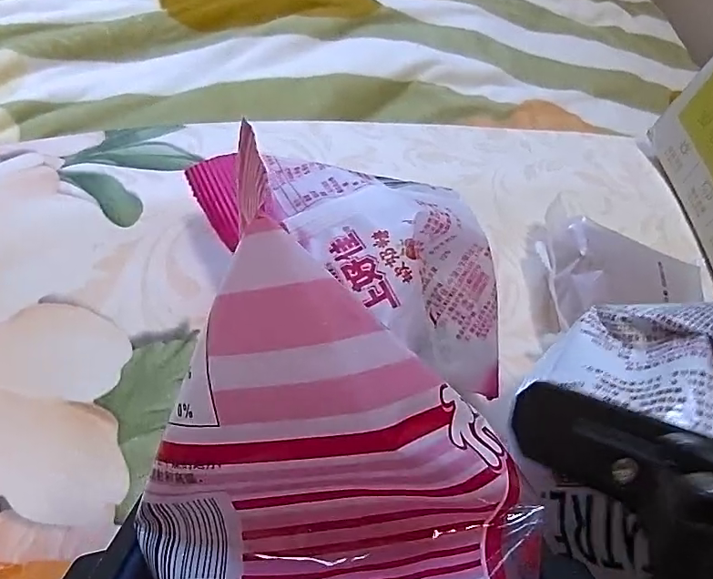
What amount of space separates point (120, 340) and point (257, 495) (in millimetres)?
133

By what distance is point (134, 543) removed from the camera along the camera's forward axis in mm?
95

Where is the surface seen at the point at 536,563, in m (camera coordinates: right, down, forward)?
(0.035, 0.050, 0.092)

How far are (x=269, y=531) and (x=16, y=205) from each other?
205mm

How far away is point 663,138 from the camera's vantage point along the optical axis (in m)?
0.367

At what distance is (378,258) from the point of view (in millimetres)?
174

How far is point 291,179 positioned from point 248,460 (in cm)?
13.0

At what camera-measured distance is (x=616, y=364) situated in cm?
14.9

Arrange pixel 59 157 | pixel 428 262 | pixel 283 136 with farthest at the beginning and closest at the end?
pixel 283 136
pixel 59 157
pixel 428 262

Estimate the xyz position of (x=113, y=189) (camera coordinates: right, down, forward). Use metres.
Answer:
(-0.109, -0.048, 0.236)

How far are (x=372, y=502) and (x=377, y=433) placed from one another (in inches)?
0.48

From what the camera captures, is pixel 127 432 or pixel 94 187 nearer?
pixel 127 432

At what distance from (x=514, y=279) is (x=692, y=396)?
151 millimetres

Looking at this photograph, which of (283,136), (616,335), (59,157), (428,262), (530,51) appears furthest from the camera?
(530,51)

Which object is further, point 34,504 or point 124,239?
point 124,239

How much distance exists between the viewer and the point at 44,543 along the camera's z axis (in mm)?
157

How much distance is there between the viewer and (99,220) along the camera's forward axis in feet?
0.740

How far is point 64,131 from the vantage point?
49.5cm

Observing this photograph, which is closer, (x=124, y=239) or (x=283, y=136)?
(x=124, y=239)

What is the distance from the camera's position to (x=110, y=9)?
588 mm

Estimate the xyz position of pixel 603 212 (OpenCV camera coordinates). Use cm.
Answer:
(15.3, -5.1, 32.4)

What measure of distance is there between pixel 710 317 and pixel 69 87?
60.3 centimetres

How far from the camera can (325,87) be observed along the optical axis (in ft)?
1.913
